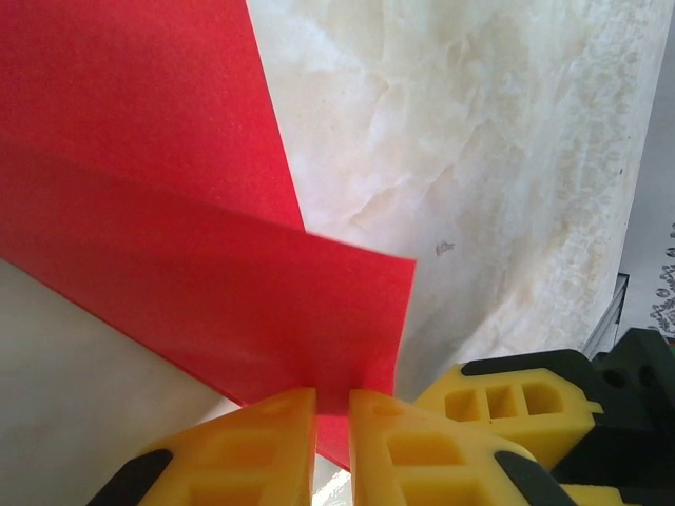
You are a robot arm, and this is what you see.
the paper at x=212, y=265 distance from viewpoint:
0.071 metres
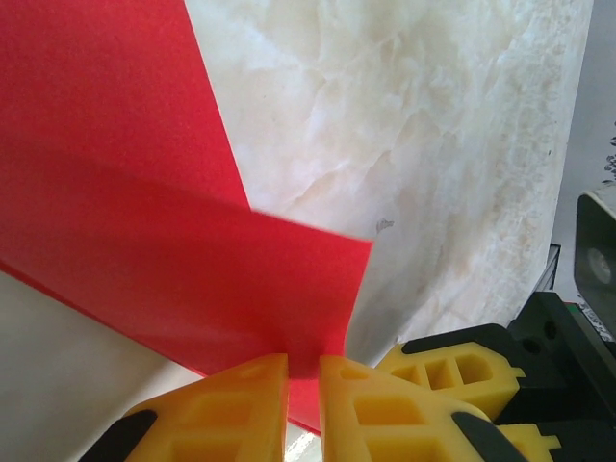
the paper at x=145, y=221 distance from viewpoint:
0.078 metres
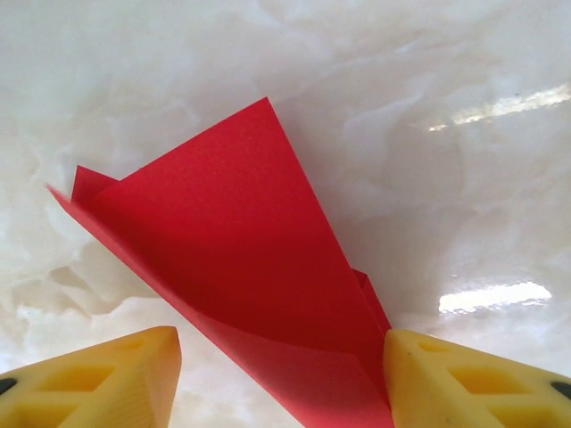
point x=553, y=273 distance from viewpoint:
0.096 metres
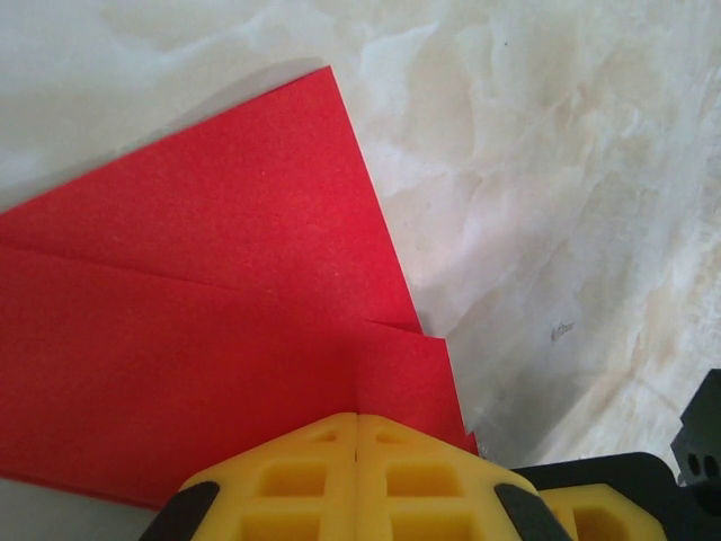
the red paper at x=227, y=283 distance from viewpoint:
0.071 metres
